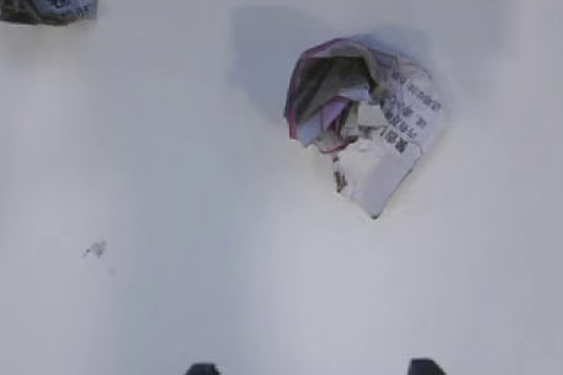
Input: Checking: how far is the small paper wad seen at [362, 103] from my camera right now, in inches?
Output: Measured from the camera, the small paper wad seen at [362, 103] is 8.1 in away.
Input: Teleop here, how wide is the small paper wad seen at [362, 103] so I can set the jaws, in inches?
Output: To grasp the small paper wad seen at [362, 103], the gripper must open about 2.0 in.
